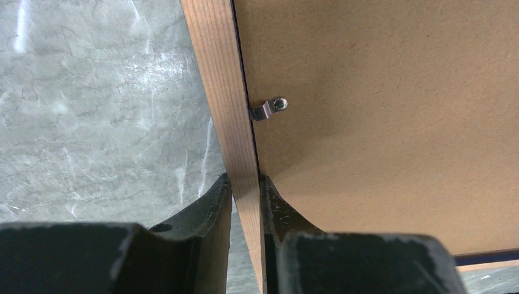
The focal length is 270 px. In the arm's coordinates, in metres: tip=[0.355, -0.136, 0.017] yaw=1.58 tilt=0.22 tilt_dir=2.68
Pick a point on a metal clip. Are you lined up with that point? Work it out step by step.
Metal clip: at (275, 105)
Going straight down, the gripper lands at: (247, 179)
Gap right in the picture ≈ 0.013 m
Gap up in the picture ≈ 0.046 m
Picture right, in the arm's axes = (cos(yaw), sin(yaw)) = (cos(1.58), sin(1.58)) = (-0.009, 1.000)
Picture up, in the arm's axes = (-sin(yaw), cos(yaw)) = (-1.000, -0.009)
Move = gap right · picture right + gap up · picture up = 0.013 · (-0.009, 1.000) + 0.046 · (-1.000, -0.009) = (-0.046, 0.013) m
Target = tip + move = (0.355, -0.136) + (-0.046, 0.013) = (0.309, -0.123) m
Length of the move = √((-0.046)² + 0.013²) = 0.048 m
Lined up (within 0.02 m)? 0.048 ≥ 0.02, so no
